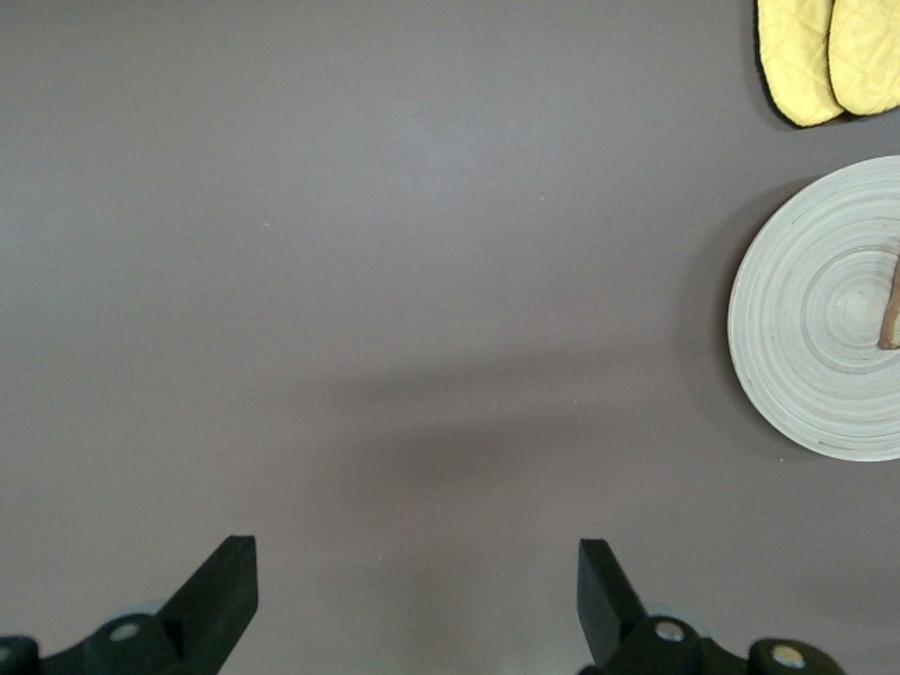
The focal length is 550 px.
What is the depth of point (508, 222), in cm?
54.3
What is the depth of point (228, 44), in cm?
52.1
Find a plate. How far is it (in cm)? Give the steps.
Pixel: (810, 291)
Edges: (814, 183), (814, 449)
Span in the image = 449 − 183 = 266 px
Real span ≈ 26.2 cm
Depth = focal length × real span / span in the image = 550 × 26.2 / 266 = 54.2 cm
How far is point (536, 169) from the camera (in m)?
0.535
